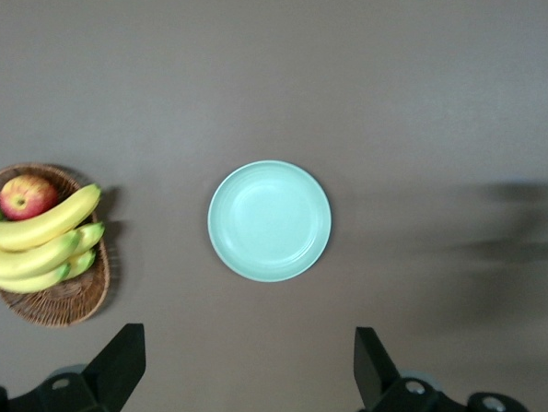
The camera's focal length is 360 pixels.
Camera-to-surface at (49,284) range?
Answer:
545 mm
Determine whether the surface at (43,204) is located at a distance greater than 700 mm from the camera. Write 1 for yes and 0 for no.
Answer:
0
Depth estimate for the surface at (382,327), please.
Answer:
626 mm
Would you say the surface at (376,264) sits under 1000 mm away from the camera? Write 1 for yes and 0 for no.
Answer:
1
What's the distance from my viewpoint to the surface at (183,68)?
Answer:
574 mm
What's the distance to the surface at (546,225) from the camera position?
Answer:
596 mm
